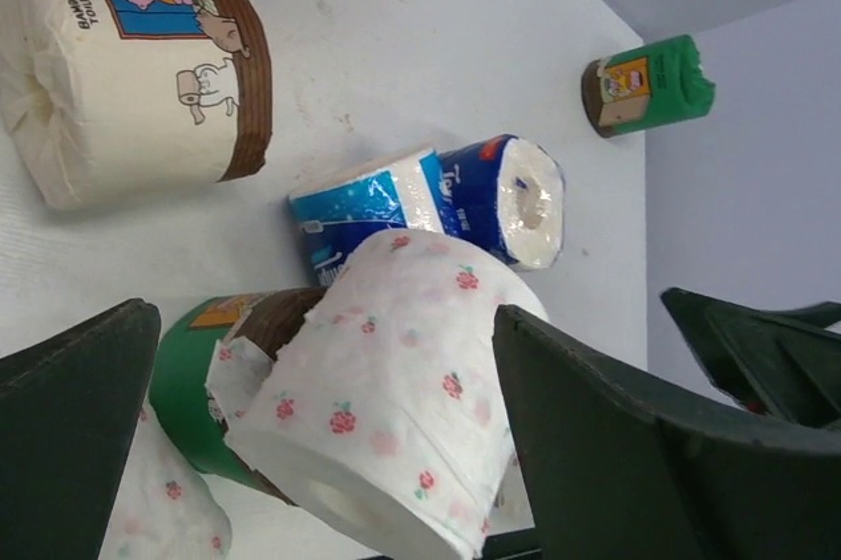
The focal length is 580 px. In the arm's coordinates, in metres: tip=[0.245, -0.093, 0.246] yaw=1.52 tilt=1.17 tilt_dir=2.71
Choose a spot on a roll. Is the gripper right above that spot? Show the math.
Roll: pixel (132, 63)
Spot straight below the gripper: (62, 320)
Error right in the picture ~ -0.006 m (measured in the arm's xy plane; from this camera angle, the point appears right of the landing spot)
Error up in the picture ~ 0.116 m
Picture right, in the arm's axes = (cos(yaw), sin(yaw)) = (cos(1.52), sin(1.52)) = (0.051, 0.999)
Picture up, in the arm's axes = (-sin(yaw), cos(yaw)) = (-0.999, 0.051)
Move = error right * picture right + error up * picture up = -0.006 * (0.051, 0.999) + 0.116 * (-0.999, 0.051) = (-0.116, 0.000) m
New position = tip + move = (0.245, -0.093) + (-0.116, 0.000) = (0.129, -0.093) m
Length of the move = sqrt((-0.116)**2 + 0.000**2) = 0.116 m
Lined up (within 0.02 m)? 0.116 >= 0.02, so no
